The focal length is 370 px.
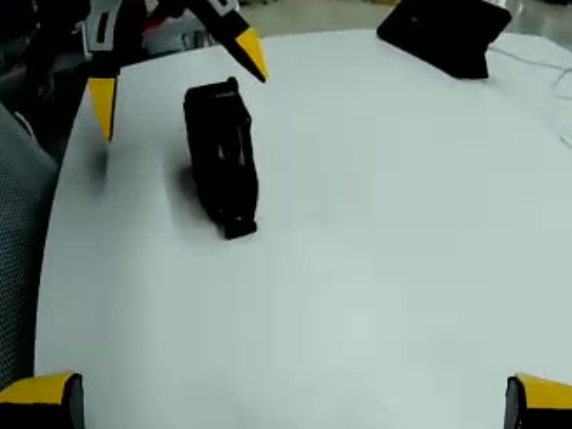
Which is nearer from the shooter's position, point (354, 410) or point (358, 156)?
point (354, 410)

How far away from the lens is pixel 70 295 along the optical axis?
23.0 centimetres

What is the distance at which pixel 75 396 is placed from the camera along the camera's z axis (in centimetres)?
9.8

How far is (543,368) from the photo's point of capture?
0.561ft

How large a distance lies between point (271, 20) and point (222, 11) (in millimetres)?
3372

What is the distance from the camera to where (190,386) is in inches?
7.32

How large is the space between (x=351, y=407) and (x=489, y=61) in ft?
1.952

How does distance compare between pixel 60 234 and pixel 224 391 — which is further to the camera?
pixel 60 234

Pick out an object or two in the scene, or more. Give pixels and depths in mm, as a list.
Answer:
- tape measure (220,157): 263 mm

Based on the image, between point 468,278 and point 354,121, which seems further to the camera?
point 354,121

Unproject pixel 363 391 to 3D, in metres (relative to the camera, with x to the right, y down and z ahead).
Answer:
(0.041, 0.095, 0.179)

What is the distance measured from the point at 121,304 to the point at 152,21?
0.239 metres

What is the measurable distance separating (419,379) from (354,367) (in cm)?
3.7

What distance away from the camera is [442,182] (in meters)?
0.296

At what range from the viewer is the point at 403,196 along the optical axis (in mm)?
286

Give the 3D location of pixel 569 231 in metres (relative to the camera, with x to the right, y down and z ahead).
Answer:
(0.237, 0.017, 0.244)

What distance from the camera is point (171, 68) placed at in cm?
53.3

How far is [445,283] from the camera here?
0.225 m
